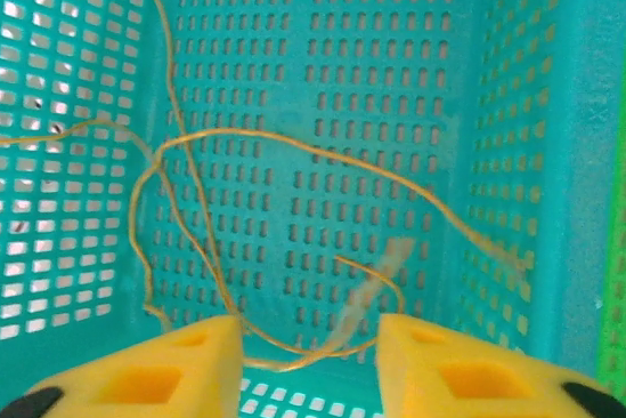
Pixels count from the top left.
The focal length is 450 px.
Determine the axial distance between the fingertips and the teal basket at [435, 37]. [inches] 6.8 inches.
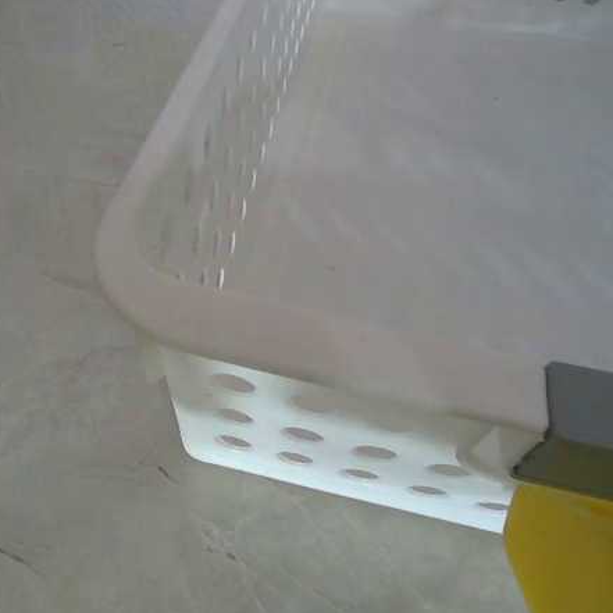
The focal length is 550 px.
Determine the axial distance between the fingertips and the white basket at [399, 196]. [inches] 5.4 inches.
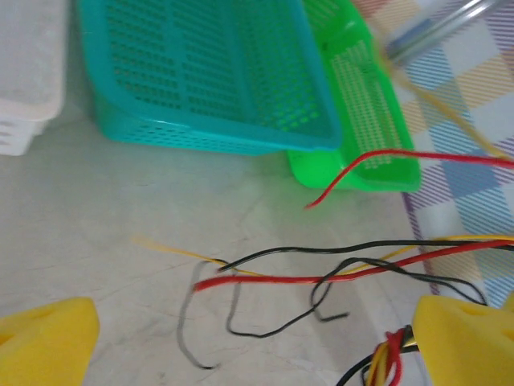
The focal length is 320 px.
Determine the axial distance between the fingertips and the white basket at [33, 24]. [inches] 6.6 inches.
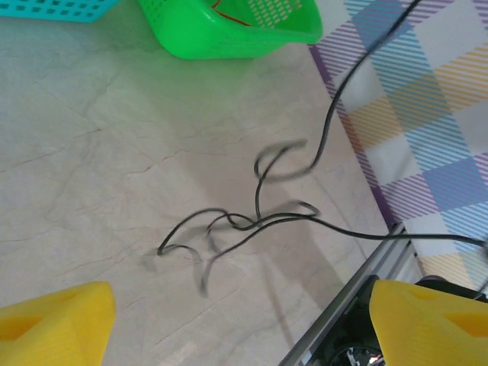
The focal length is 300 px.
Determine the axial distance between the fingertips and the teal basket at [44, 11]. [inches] 8.1 inches.
